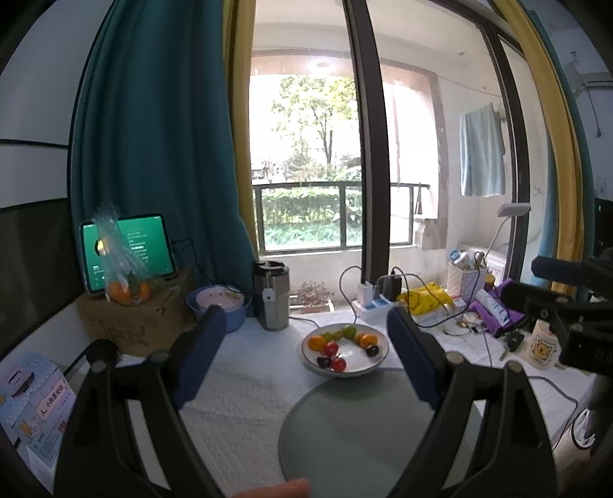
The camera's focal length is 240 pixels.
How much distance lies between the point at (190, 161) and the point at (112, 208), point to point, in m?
0.23
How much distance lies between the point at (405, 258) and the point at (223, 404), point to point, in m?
2.17
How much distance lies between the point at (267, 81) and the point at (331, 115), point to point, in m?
0.28
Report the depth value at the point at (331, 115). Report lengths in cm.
78
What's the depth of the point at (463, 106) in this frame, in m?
1.29
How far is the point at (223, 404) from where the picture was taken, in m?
0.31
